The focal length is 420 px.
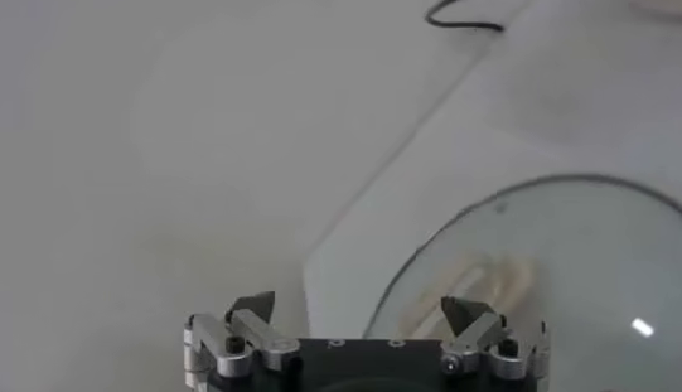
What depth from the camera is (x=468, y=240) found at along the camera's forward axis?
0.367 metres

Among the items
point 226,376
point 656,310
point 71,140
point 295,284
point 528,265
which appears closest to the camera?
point 226,376

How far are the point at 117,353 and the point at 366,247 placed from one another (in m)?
0.449

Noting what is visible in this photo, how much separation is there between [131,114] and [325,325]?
1.208 feet

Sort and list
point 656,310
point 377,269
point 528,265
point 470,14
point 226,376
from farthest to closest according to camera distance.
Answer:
point 470,14
point 377,269
point 528,265
point 656,310
point 226,376

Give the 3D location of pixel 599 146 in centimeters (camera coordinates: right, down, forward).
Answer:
(20.2, -3.8, 32.3)

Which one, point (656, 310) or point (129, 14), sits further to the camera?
point (129, 14)

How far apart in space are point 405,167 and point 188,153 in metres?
0.301

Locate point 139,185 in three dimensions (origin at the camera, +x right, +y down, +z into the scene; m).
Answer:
(-0.281, -0.014, 0.572)

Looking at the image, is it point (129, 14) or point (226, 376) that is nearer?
point (226, 376)

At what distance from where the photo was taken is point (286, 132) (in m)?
0.594

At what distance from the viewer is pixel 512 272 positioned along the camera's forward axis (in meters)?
0.266

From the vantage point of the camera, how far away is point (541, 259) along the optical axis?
11.53 inches

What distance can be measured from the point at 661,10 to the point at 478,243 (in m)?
0.240

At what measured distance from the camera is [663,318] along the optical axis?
0.696 ft

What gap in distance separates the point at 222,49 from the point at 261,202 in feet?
0.714

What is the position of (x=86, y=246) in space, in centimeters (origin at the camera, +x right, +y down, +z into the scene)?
(-36.4, 7.2, 58.4)

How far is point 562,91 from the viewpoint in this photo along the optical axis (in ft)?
1.314

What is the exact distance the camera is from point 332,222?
2.121ft

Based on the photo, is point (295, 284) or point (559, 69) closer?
point (559, 69)

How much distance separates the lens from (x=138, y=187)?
1.879 ft

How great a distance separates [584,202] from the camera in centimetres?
29.4

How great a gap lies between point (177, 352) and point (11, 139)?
391 millimetres
